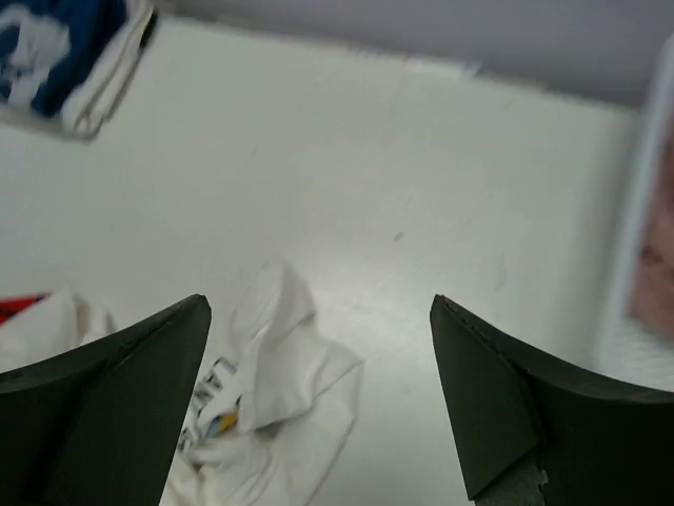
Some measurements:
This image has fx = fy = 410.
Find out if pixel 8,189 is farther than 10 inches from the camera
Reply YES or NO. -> YES
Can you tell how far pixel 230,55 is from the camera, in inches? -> 23.1
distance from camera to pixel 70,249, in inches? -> 20.1
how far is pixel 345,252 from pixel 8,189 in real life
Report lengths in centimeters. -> 47.8
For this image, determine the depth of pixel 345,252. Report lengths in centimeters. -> 45.9
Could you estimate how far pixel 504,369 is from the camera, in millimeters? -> 86
